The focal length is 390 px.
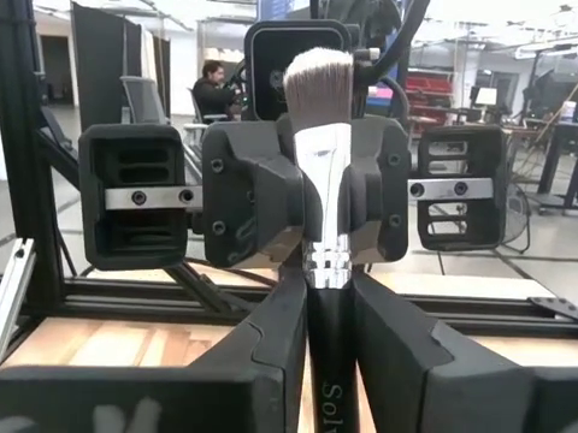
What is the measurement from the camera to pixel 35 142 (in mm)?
419

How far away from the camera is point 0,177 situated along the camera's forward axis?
3.574 meters

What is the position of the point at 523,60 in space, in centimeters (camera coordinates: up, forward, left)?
(166.6, 414.2, -250.3)

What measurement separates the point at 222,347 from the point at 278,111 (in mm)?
150

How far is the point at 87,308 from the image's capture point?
488mm

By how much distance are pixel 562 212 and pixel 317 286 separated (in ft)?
16.333

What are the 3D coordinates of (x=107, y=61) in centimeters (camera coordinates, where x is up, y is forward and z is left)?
(114.4, 288.7, 133.9)

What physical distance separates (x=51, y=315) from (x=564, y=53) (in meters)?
5.139

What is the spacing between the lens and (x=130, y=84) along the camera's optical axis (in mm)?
2845

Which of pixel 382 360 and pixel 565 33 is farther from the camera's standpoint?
pixel 565 33

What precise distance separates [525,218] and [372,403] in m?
3.647

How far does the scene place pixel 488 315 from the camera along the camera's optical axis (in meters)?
0.542

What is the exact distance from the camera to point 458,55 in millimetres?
4202

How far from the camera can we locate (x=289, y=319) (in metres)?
0.076

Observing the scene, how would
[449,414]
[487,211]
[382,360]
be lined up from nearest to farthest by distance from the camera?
[449,414], [382,360], [487,211]

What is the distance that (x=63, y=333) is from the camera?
0.458 meters

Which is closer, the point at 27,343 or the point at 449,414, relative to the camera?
the point at 449,414

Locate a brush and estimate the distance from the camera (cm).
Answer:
[320,156], 10.8 cm
